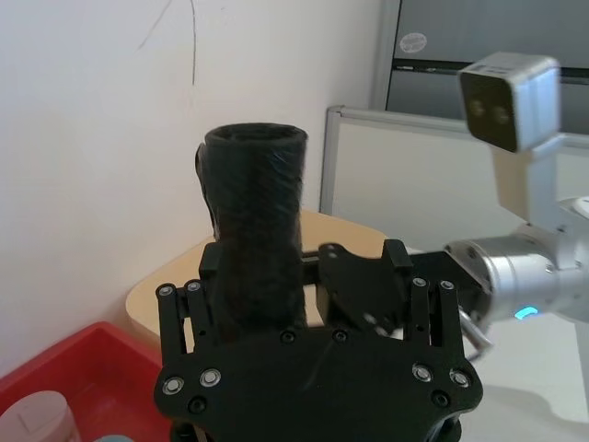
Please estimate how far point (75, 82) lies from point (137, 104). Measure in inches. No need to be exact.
3
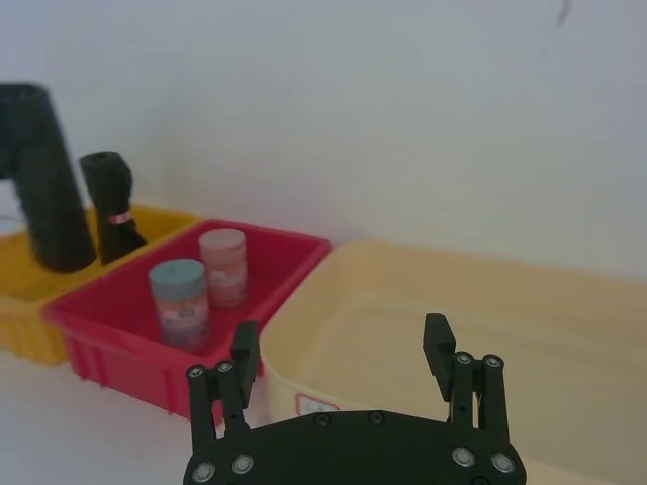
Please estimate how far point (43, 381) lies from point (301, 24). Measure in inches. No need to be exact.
16
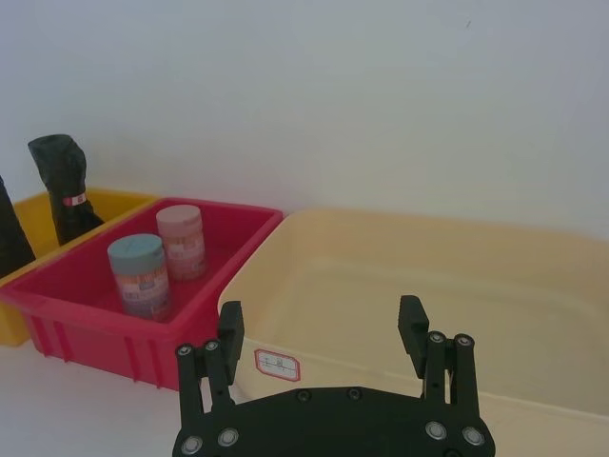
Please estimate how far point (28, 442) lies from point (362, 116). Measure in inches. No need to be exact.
16
